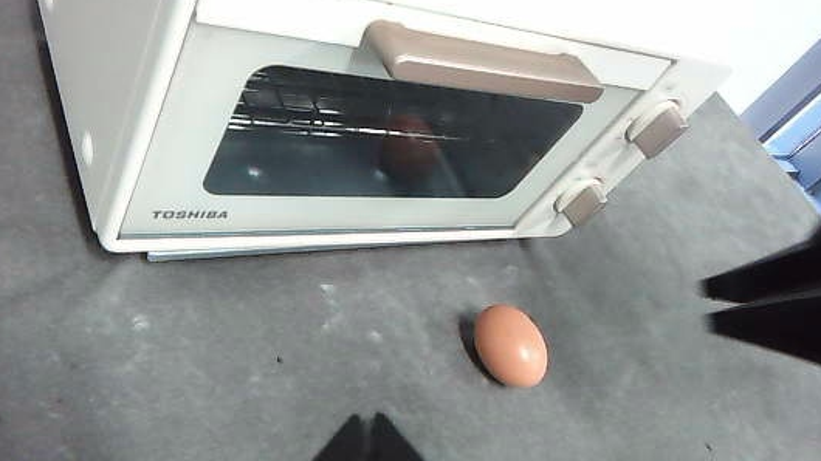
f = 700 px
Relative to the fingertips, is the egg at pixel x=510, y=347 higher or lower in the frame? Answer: Higher.
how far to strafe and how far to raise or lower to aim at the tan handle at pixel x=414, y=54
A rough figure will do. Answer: 0.02 m right, then 0.05 m up.
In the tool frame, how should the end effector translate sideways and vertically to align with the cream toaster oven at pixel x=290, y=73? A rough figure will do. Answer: 0.04 m left, then 0.04 m up.
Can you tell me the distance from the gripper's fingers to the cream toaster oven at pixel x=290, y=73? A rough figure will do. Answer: Around 0.22 m.
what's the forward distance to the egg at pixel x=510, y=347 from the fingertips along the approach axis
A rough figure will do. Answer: Around 0.31 m.
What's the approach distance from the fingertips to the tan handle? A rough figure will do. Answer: Around 0.20 m.
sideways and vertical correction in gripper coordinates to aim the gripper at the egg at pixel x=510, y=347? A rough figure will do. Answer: 0.09 m right, then 0.14 m down.
